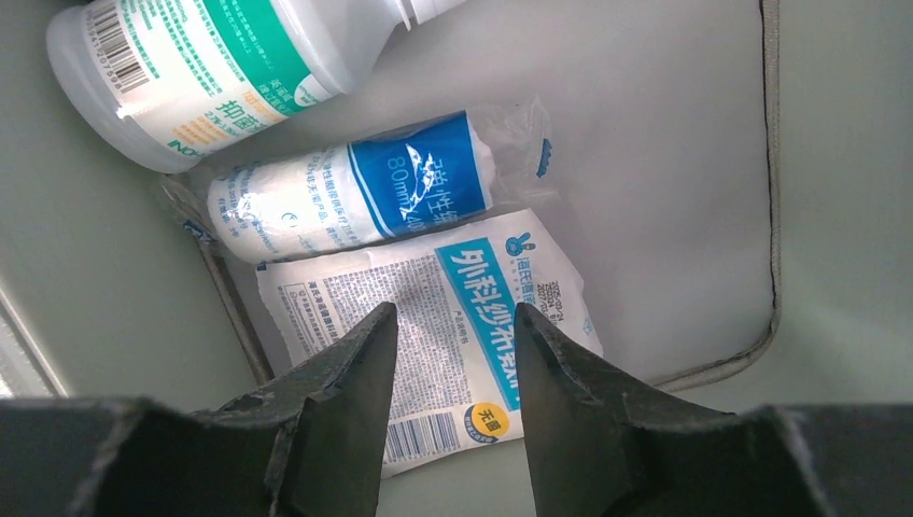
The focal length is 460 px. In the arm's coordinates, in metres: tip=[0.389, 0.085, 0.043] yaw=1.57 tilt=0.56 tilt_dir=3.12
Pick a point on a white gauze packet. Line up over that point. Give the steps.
White gauze packet: pixel (454, 275)
Spot straight below the gripper: (454, 302)
Gap right in the picture ≈ 0.000 m
Gap up in the picture ≈ 0.011 m
Picture right, in the arm's axes = (cos(yaw), sin(yaw)) = (cos(1.57), sin(1.57)) = (0.001, 1.000)
Picture up, in the arm's axes = (-sin(yaw), cos(yaw)) = (-1.000, 0.001)
Move = gap right · picture right + gap up · picture up = 0.000 · (0.001, 1.000) + 0.011 · (-1.000, 0.001) = (-0.011, 0.000) m
Goal = tip + move = (0.389, 0.085) + (-0.011, 0.000) = (0.378, 0.085) m
Length of the move = √((-0.011)² + 0.000²) = 0.011 m
Lined up before moving (within 0.02 m)? 0.011 < 0.02, so yes
